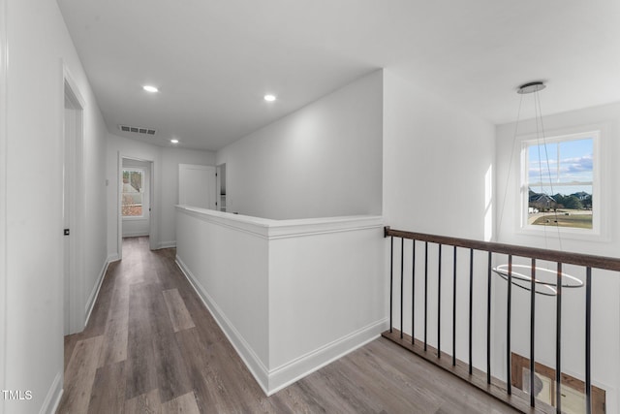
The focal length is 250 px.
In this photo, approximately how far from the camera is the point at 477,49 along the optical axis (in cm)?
211

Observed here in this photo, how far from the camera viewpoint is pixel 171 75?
2.57 metres

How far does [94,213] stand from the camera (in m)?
3.19

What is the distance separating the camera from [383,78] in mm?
2420

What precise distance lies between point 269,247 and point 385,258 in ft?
4.14

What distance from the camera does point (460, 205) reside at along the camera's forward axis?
343 centimetres

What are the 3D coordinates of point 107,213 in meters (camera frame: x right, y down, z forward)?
(-3.72, 0.12, 4.67)

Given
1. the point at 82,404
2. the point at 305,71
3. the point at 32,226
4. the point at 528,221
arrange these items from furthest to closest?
the point at 528,221 → the point at 305,71 → the point at 82,404 → the point at 32,226

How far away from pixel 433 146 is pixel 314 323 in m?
2.39

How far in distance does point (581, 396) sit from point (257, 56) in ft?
19.8

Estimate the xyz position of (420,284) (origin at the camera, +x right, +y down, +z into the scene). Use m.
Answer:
(1.21, 0.84, 2.77)

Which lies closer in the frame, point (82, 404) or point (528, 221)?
point (82, 404)

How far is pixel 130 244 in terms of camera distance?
6672mm

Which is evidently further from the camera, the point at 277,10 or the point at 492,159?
the point at 492,159

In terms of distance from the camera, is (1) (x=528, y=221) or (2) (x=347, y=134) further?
(1) (x=528, y=221)

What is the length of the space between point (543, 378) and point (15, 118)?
651cm

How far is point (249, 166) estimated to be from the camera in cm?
500

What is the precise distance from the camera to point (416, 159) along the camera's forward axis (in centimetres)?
277

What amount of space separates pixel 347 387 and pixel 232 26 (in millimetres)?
2640

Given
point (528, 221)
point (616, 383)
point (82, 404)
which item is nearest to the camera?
point (82, 404)

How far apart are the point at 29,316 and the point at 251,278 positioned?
1.12 metres

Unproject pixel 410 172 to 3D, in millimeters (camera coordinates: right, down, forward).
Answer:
(1063, -370, 2699)

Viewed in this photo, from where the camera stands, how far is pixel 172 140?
535 centimetres
